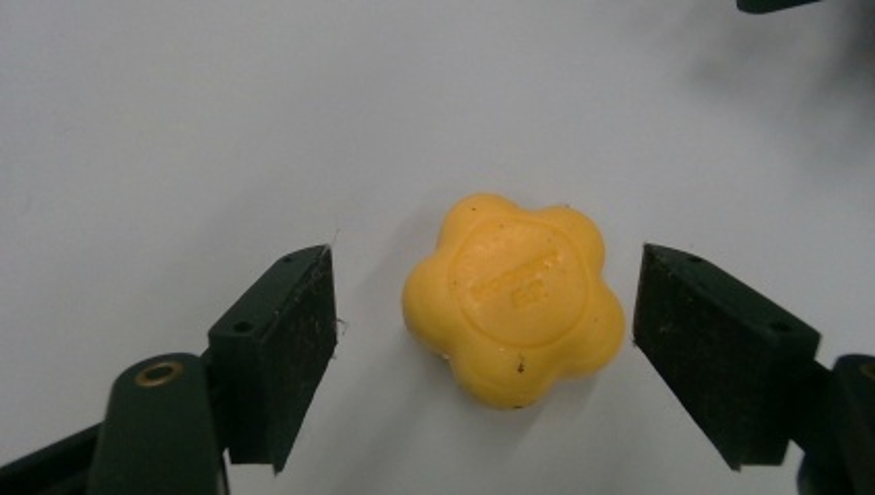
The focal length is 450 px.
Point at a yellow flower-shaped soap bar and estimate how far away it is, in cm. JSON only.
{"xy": [512, 306], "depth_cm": 12.0}
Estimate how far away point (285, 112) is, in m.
0.188
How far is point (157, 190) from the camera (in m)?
0.174
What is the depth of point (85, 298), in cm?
15.7
